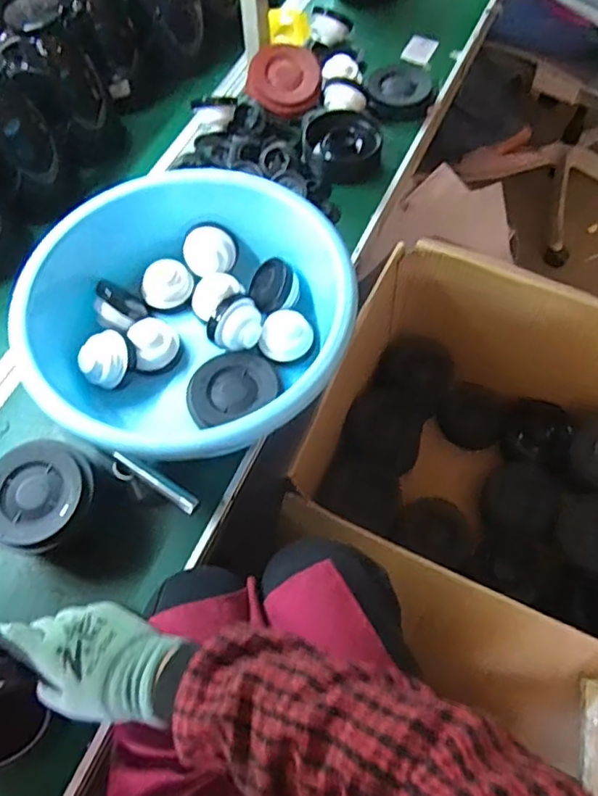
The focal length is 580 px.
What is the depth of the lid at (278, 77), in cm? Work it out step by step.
Endpoints: (245, 81), (321, 81)
True size ≈ 11.8 cm
Size in pixels = 321 − 245 = 76 px
Distance from the camera = focal length × true size ÷ size in pixels = 580 × 11.8 ÷ 76 = 90.1 cm
